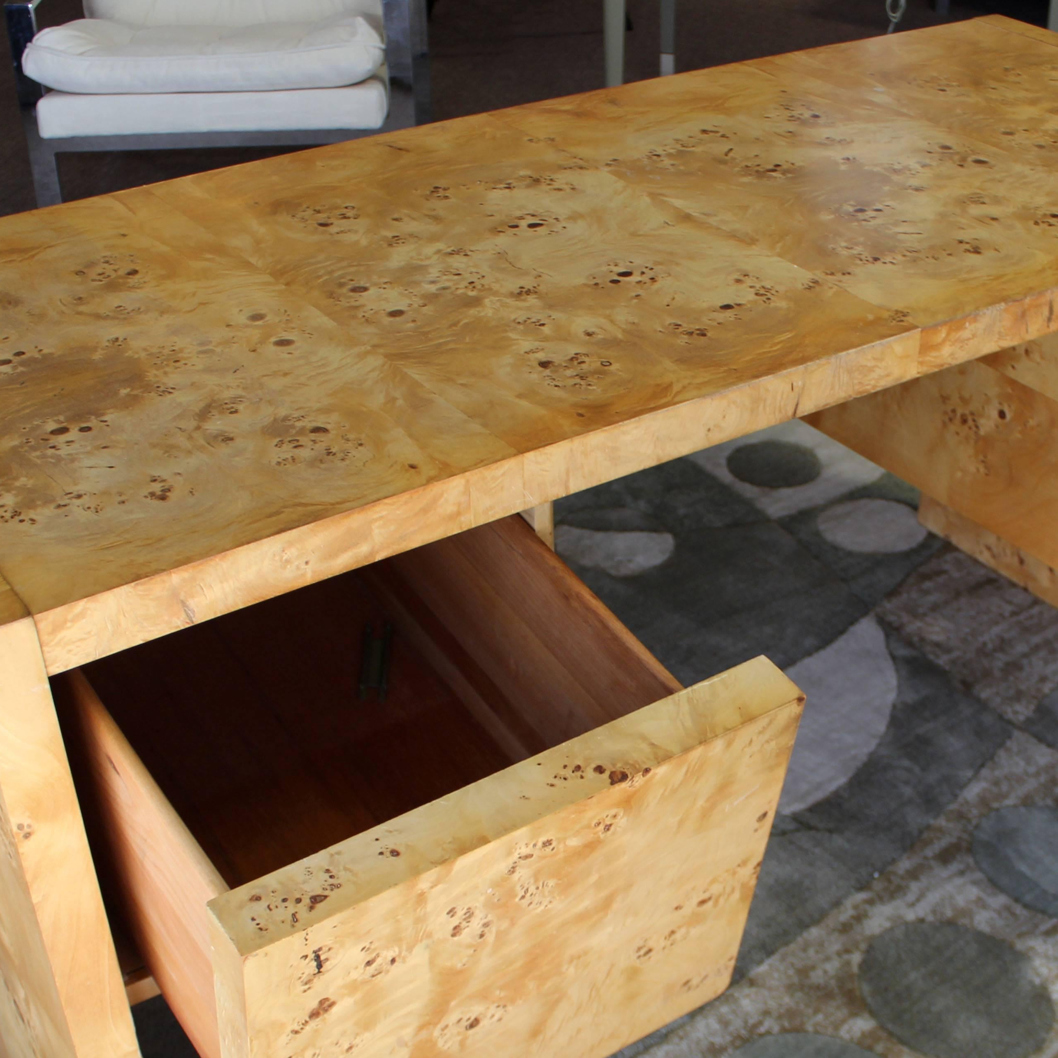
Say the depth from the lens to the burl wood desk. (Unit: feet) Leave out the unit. 6.1
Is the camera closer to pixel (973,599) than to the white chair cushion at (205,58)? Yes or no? Yes.
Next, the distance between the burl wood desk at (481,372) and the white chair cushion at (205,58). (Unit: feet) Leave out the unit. 6.2
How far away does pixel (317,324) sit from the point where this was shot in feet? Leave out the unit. 6.3
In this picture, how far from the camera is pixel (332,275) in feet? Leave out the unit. 6.6
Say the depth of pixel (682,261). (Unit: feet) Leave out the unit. 6.7
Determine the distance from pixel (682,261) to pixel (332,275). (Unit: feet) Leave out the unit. 1.0
